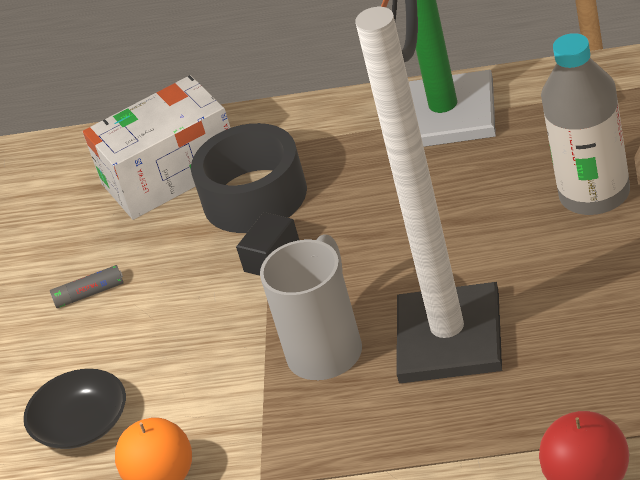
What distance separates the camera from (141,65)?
11.348 feet

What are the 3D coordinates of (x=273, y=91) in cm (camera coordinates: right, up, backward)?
(-7.5, 23.9, -332.9)

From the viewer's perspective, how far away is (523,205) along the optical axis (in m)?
1.84

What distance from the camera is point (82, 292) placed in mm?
1865

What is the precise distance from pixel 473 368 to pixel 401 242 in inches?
7.34

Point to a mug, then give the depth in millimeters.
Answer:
(312, 308), 1679 millimeters

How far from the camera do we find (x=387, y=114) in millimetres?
1562

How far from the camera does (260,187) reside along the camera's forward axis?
73.28 inches

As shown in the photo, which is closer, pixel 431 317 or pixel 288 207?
pixel 431 317

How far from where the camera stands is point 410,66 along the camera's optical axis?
10.833 ft

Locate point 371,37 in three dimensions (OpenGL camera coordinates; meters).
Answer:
(0.038, 0.148, -1.514)

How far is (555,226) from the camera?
5.948 ft

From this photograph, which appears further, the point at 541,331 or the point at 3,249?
the point at 3,249

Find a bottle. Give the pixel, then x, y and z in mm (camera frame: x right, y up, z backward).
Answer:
[584, 130], at (224, 93, -1750)

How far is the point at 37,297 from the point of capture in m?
1.89

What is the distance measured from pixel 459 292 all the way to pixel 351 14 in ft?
5.71

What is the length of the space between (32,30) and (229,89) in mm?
449

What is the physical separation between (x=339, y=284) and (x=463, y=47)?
1671 millimetres
